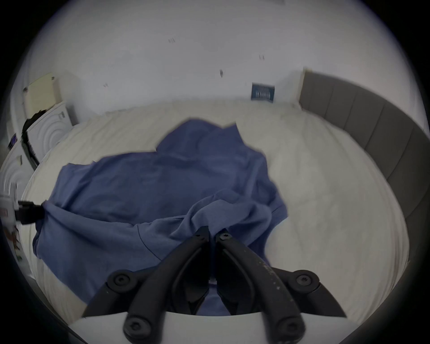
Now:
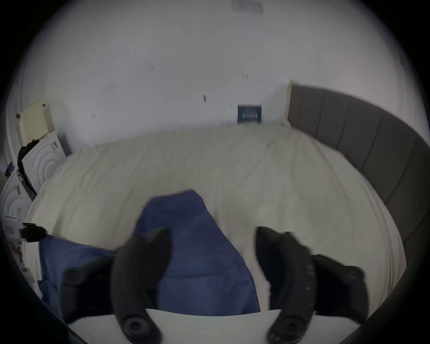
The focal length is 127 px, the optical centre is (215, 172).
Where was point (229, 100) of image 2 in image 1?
[244, 78]
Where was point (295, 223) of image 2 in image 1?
[312, 170]
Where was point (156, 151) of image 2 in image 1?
[174, 112]
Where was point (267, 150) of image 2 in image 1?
[281, 119]
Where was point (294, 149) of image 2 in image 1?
[305, 122]
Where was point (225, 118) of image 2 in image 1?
[239, 94]
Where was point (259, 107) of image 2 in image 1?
[273, 87]
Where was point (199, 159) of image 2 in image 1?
[219, 118]
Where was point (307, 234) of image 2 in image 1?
[323, 181]
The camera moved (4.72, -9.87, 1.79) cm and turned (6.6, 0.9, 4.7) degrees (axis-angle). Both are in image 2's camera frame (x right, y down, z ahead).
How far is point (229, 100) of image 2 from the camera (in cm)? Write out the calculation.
Same point in image 1: (244, 78)
Lens distortion: too large to triangulate
Estimated depth ≈ 77.0 cm
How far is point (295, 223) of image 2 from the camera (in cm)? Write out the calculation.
Same point in image 1: (312, 170)
Lens distortion: too large to triangulate
Estimated depth ≈ 21.3 cm
